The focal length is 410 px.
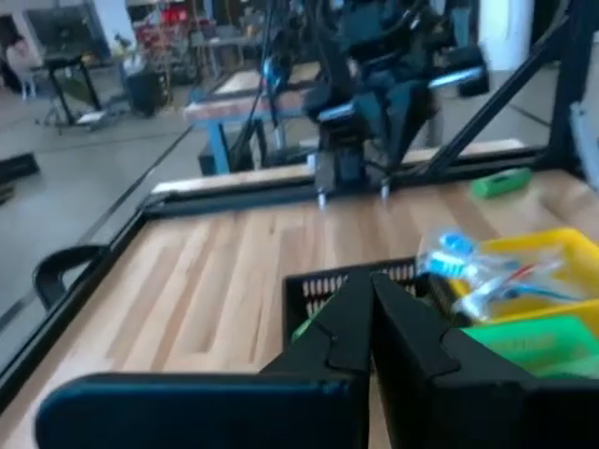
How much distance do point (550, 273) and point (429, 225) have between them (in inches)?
8.73

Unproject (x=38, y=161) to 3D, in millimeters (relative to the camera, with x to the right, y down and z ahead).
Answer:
(-2813, -680, 4589)

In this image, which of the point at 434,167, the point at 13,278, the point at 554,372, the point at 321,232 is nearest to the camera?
the point at 554,372

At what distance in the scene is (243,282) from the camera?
51.8cm

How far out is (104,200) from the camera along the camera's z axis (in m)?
3.376

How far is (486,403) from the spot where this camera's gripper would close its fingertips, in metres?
0.067

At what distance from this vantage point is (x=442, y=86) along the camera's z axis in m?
0.376

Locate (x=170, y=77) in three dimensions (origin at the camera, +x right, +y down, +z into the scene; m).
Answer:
(-1.437, -1.645, 4.669)

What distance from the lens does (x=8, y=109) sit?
16.506 ft

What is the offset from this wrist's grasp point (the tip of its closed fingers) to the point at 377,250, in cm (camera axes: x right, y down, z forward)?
(8.6, 1.4, 42.8)

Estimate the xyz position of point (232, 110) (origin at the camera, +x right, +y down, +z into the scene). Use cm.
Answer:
(-27.1, -47.0, 169.7)

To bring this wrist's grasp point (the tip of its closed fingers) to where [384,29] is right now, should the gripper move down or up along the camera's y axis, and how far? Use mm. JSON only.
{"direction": "up", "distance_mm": 194}

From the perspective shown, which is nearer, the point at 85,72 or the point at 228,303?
the point at 228,303

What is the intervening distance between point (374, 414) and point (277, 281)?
0.731 ft

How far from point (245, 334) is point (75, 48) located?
5.066 metres

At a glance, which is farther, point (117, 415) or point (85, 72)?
point (85, 72)

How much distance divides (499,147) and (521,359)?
1.867ft

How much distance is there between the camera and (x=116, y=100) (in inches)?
197.00

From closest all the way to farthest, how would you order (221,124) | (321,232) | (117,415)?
(117,415), (321,232), (221,124)

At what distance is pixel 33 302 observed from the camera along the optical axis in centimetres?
220.0

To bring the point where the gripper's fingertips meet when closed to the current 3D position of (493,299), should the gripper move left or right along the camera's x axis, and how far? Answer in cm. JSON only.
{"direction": "right", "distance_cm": 14.2}

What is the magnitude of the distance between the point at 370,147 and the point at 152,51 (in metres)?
4.538

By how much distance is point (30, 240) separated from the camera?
2.915 m

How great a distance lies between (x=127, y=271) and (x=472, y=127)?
0.571 meters

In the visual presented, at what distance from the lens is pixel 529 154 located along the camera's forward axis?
70.2 centimetres

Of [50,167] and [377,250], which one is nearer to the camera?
[377,250]

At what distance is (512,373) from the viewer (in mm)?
56
